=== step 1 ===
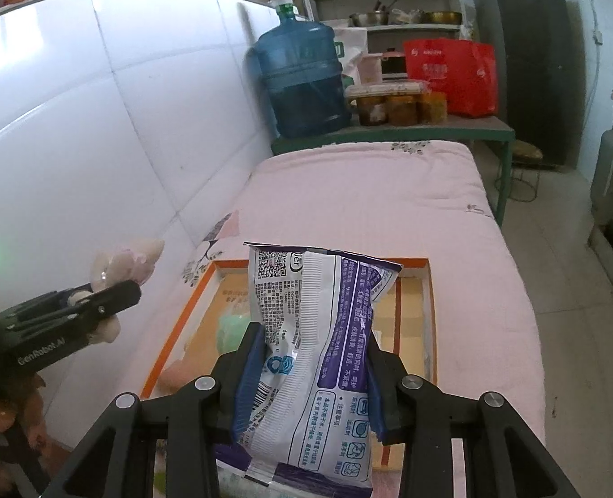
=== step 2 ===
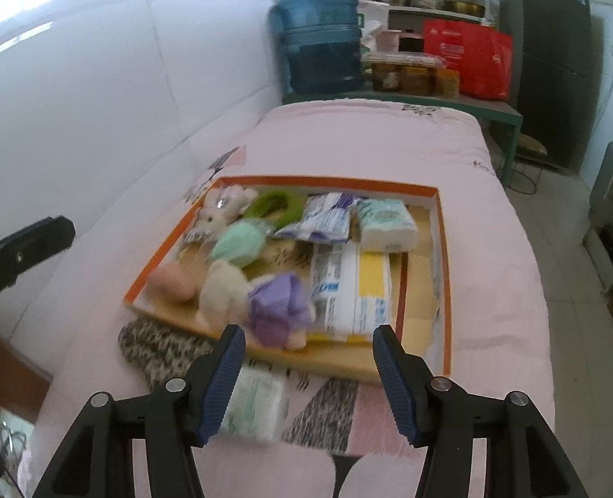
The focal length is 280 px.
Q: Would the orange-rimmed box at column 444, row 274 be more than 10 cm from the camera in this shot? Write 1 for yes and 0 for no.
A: 1
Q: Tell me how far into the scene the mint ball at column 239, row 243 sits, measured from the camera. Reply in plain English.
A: About 25.5 cm from the camera.
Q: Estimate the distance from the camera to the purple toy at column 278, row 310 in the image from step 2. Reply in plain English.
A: Approximately 19.3 cm.
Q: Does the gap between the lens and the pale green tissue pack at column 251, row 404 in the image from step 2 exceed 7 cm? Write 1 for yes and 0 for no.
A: 1
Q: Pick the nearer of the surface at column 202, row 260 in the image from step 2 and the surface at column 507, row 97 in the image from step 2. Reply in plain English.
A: The closer one is the surface at column 202, row 260 in the image from step 2.
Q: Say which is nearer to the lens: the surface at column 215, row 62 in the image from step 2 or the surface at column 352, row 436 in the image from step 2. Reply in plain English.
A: The surface at column 352, row 436 in the image from step 2 is in front.
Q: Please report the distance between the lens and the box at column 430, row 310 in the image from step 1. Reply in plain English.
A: Depth: 26.0 cm.
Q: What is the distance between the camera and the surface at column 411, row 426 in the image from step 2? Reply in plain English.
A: The depth is 6.2 cm.
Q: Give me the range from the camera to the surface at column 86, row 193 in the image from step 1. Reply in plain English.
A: That's 29.3 cm.
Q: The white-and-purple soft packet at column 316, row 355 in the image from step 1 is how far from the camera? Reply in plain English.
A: Looks like 9.6 cm.
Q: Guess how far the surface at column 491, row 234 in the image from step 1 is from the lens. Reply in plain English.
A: About 35.0 cm.
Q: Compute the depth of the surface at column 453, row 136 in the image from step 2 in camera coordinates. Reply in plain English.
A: It's about 47.2 cm away.
